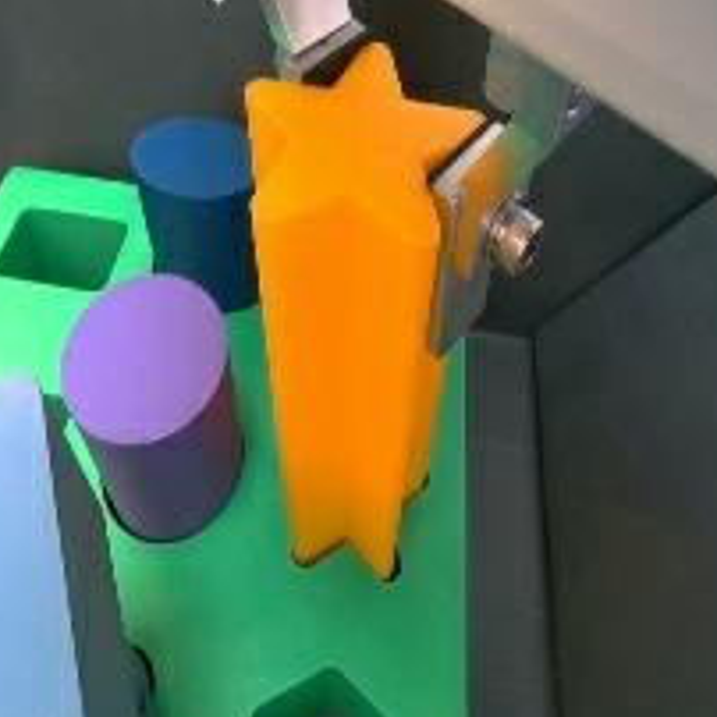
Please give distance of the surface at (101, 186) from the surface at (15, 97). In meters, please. Between the surface at (101, 186) and the surface at (15, 97), the distance is 0.053 meters.
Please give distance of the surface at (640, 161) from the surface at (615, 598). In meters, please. Between the surface at (640, 161) and the surface at (615, 598), the distance is 0.153 meters.
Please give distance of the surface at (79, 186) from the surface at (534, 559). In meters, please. Between the surface at (79, 186) and the surface at (534, 559), the distance is 0.266 meters.
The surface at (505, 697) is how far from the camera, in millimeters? The surface at (505, 697) sits 225 millimeters from the camera.
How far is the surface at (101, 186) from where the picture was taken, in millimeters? The surface at (101, 186) lies at roughly 289 millimeters from the camera.
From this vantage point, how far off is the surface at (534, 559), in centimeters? From where the picture was taken, the surface at (534, 559) is about 25.3 centimeters away.
